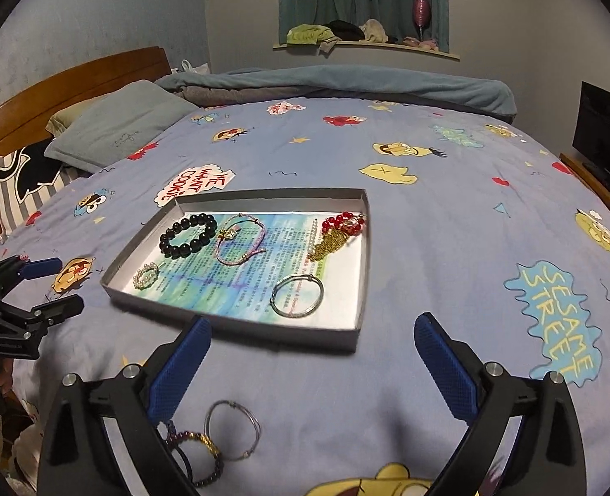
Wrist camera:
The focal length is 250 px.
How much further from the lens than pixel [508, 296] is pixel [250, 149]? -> 0.364 metres
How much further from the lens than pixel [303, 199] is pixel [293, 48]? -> 1.388 metres
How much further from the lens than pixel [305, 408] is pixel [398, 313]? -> 0.053 metres
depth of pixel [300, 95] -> 1.005 metres
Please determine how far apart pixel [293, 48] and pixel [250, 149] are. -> 1.885 metres
